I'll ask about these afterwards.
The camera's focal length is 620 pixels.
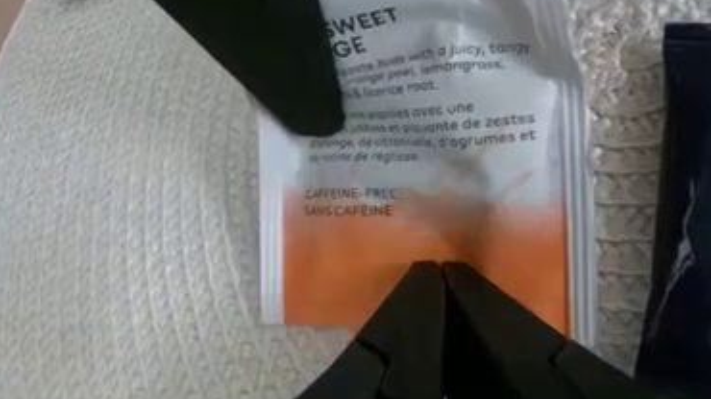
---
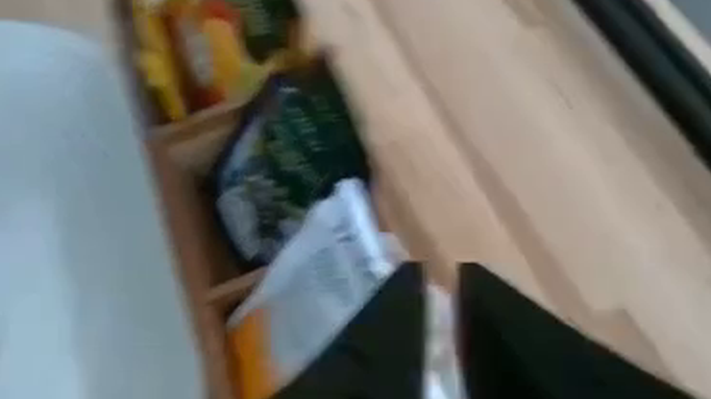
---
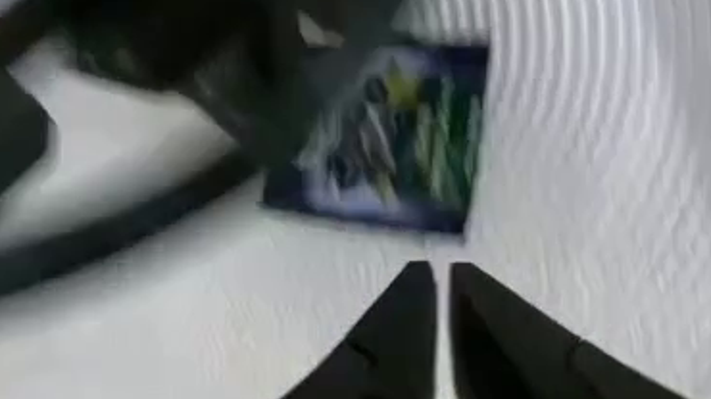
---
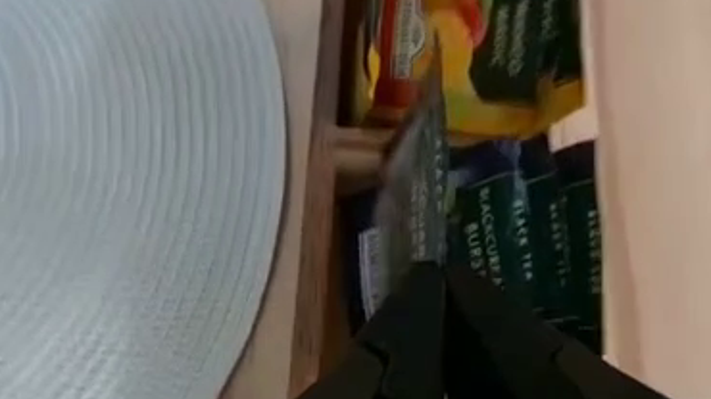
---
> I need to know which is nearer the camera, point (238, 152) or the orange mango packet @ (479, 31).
the orange mango packet @ (479, 31)
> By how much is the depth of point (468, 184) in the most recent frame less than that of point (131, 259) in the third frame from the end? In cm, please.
9.6 cm
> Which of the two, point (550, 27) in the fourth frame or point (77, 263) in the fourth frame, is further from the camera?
point (77, 263) in the fourth frame
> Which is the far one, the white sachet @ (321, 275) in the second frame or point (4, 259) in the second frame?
point (4, 259) in the second frame
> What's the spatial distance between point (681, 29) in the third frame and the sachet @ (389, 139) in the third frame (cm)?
9.8 cm
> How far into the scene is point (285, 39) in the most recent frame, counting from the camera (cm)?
26.2 cm
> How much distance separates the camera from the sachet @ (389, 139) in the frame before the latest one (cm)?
20.9 cm
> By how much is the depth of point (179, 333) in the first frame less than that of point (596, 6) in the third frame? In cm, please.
6.9 cm
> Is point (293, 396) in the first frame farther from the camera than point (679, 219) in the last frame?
no
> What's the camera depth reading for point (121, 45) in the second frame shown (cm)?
27.3 cm
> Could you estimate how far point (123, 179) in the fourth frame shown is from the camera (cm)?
24.2 cm
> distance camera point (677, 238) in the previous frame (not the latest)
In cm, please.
17.5 cm
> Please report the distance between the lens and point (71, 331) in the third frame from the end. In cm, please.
27.6 cm
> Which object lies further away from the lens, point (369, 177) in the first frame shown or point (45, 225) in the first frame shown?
point (45, 225) in the first frame shown
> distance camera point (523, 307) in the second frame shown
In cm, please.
8.3 cm
